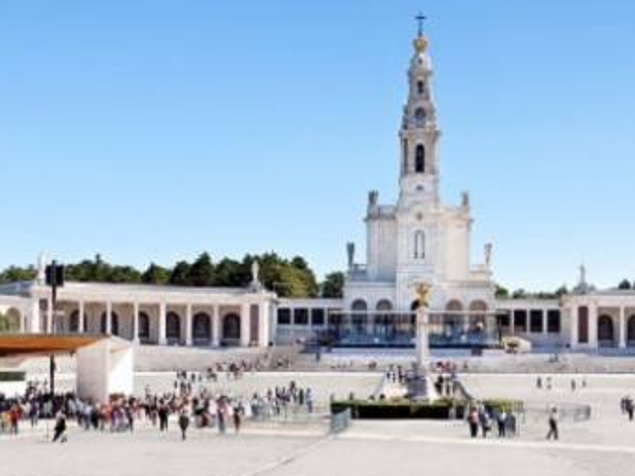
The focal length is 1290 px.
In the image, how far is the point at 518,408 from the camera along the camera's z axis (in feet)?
165

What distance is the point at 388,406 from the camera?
5086 centimetres

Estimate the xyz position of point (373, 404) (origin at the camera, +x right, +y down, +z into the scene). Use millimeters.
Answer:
(2244, 6630, 51296)

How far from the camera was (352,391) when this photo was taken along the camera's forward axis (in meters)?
73.9

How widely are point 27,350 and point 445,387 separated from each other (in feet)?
75.2

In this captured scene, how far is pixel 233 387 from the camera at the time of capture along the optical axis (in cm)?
7826

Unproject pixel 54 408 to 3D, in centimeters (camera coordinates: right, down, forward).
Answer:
(-975, 639, 4949)

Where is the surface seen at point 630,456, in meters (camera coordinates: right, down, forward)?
(8.63, 6.05, 34.98)

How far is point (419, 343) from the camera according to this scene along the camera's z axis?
211 ft

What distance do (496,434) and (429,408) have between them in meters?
6.86

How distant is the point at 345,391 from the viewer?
244 ft

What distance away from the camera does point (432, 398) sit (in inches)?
2195

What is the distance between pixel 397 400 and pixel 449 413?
350cm

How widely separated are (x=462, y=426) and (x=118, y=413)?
1244 cm

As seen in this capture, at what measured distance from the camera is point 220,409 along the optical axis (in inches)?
1707

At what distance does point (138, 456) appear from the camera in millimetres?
33919

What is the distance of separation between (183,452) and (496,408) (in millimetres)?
16819
